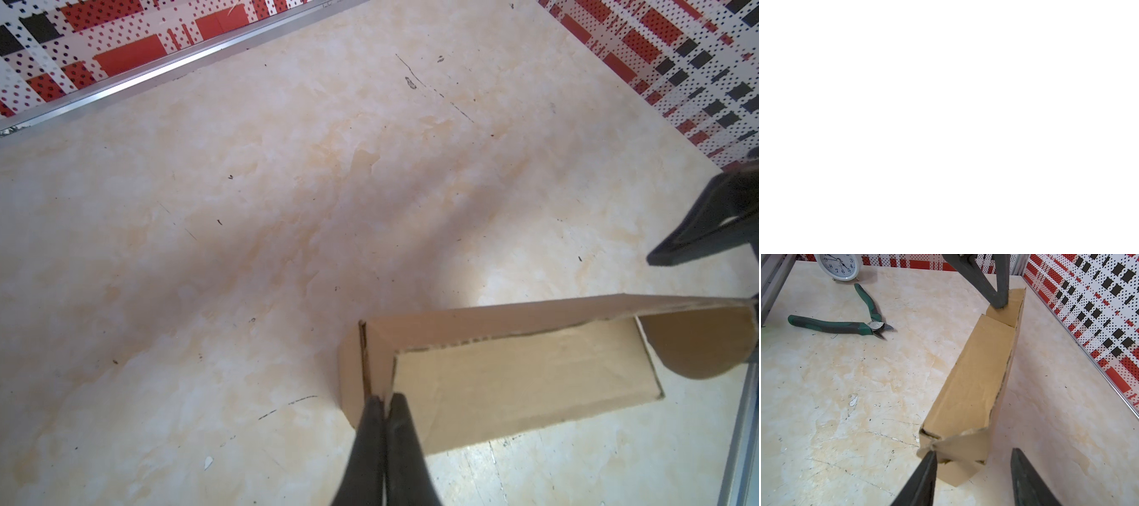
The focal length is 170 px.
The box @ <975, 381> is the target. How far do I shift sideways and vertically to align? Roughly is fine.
right: 1 cm, then up: 1 cm
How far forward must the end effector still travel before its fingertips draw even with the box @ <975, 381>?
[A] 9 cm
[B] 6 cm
[B]
